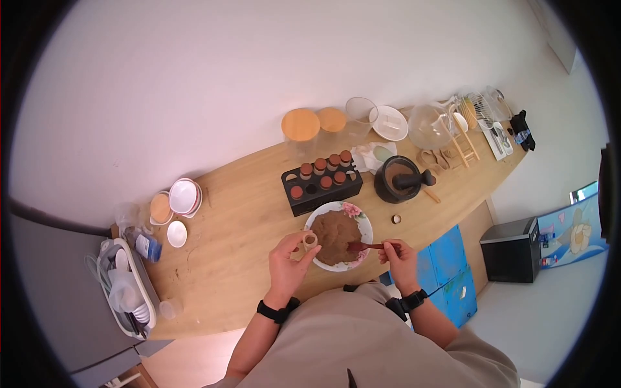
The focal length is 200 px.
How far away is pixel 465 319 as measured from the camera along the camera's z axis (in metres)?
1.043

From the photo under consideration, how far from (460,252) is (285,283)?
148.2cm

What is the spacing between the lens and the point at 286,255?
36.6cm

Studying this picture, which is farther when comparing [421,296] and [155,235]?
[155,235]

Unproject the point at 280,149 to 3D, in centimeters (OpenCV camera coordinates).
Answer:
(-9.8, -14.2, 62.6)

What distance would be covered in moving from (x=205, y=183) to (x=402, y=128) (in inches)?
27.73

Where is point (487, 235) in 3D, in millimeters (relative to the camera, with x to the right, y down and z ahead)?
(1910, 456, 1473)

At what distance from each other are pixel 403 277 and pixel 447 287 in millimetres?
1210

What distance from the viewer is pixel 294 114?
19.35 inches

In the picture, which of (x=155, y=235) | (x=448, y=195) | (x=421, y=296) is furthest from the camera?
(x=448, y=195)

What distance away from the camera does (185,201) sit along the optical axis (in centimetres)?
53.3

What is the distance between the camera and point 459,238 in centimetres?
117.8

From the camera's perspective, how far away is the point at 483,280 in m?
1.326

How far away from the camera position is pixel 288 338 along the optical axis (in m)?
0.266

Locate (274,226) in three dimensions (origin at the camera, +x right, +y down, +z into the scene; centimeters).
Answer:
(-10.8, 9.7, 57.8)

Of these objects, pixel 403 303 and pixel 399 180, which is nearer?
pixel 403 303

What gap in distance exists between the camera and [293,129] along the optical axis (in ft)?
1.586

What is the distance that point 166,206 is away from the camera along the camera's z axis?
1.762 feet

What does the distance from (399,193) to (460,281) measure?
4.177 feet

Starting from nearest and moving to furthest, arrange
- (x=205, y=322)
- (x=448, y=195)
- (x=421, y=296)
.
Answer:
(x=421, y=296) < (x=205, y=322) < (x=448, y=195)

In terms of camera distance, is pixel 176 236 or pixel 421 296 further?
pixel 176 236

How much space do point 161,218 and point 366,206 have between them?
0.685 m

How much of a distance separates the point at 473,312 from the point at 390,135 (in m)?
1.766
